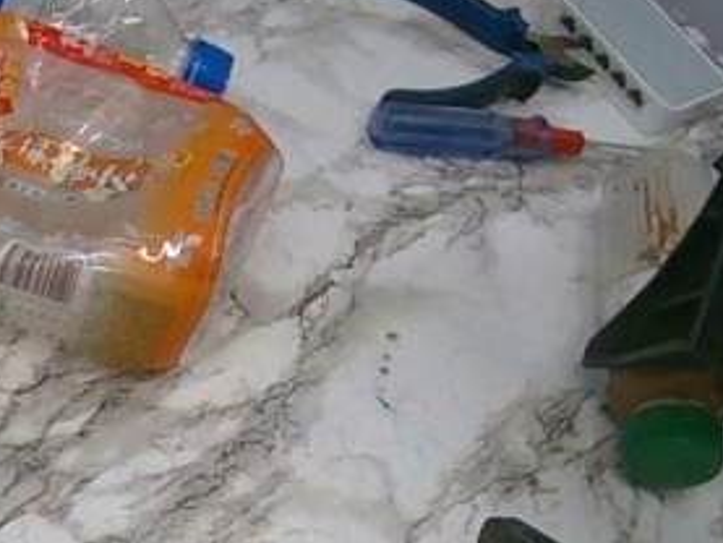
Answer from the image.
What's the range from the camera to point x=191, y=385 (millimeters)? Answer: 397 mm.
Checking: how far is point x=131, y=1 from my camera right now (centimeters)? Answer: 43.3 cm.
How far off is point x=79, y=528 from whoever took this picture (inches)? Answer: 13.5 in.
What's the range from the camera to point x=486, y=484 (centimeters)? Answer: 42.9 cm.
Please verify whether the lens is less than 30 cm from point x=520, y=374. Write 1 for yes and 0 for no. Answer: 0
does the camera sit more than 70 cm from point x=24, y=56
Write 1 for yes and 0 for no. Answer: 0
